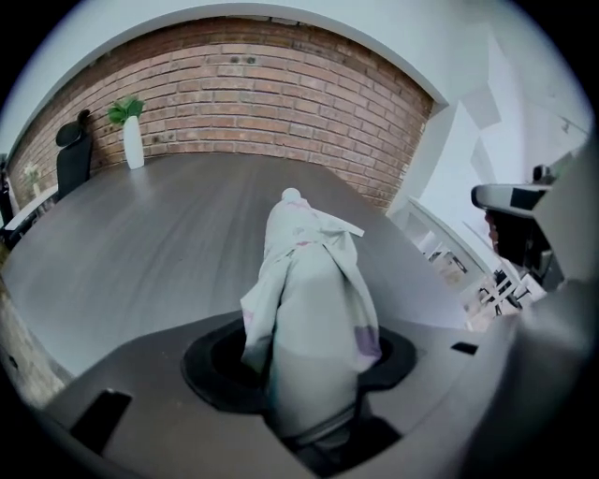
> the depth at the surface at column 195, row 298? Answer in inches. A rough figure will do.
Approximately 4 inches
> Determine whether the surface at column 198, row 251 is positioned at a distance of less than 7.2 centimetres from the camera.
No
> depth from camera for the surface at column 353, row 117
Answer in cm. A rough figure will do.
Approximately 56 centimetres
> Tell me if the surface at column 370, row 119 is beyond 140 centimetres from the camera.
No
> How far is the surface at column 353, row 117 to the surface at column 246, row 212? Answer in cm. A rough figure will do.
Approximately 76 centimetres
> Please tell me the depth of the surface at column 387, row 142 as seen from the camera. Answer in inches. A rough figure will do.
Approximately 26 inches
